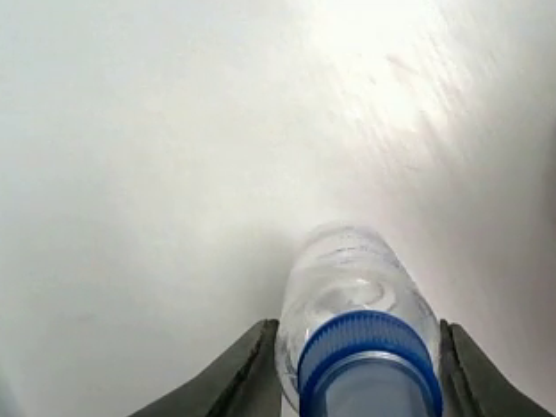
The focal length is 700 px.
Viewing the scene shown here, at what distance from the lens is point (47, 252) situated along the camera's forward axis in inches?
11.49

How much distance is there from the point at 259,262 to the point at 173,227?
1.45 inches

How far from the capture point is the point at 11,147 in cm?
29.4

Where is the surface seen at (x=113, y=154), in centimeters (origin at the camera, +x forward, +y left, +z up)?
(29.3, 6.4, 2.1)

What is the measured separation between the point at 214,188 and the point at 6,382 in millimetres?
112

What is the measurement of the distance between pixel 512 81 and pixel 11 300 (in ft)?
0.727

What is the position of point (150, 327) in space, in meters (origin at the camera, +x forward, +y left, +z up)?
(0.289, 0.050, -0.048)

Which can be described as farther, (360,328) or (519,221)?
(519,221)

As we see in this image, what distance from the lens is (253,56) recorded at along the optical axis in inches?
11.51

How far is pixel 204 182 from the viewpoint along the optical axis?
29.1 centimetres

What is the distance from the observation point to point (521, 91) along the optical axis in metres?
0.288

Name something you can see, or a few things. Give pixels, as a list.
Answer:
- small clear bottle (359, 392)

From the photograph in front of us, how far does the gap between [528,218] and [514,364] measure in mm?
63

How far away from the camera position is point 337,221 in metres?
0.289

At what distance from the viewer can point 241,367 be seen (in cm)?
11.5

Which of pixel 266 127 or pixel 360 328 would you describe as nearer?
pixel 360 328

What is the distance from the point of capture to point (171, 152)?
0.957 ft

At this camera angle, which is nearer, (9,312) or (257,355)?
(257,355)
